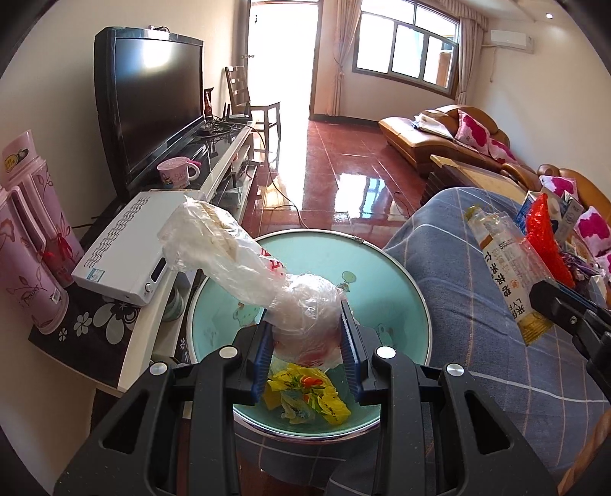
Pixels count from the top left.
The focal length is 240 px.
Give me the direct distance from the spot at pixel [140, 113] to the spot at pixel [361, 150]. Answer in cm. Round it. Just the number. 221
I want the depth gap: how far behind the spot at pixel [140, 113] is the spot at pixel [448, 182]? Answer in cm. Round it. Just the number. 52
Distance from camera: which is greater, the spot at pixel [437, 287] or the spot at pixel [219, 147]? spot at pixel [219, 147]
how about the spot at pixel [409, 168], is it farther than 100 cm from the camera yes
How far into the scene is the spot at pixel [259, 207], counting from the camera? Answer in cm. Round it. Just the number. 140
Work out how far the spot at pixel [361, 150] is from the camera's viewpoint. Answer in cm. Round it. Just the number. 229
